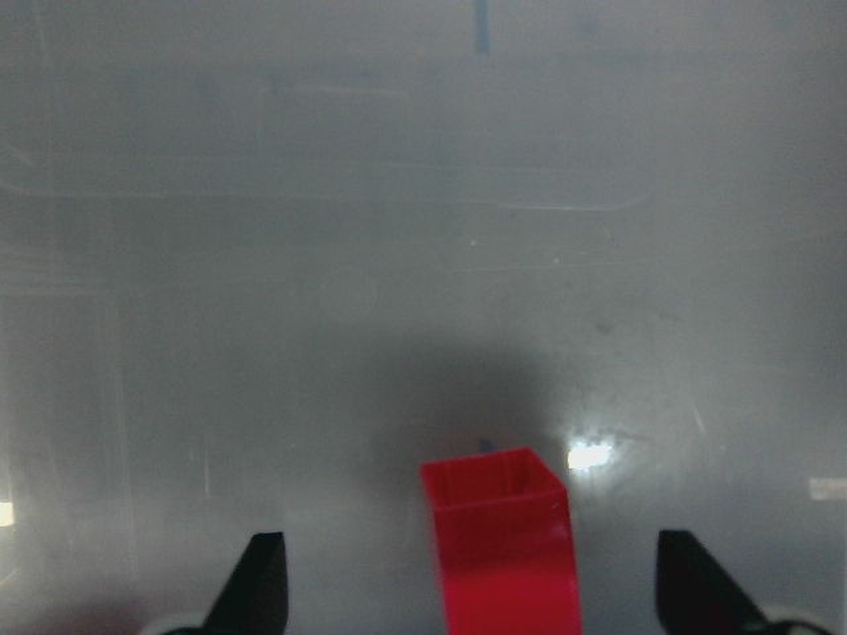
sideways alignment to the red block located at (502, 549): 0.004 m to the right
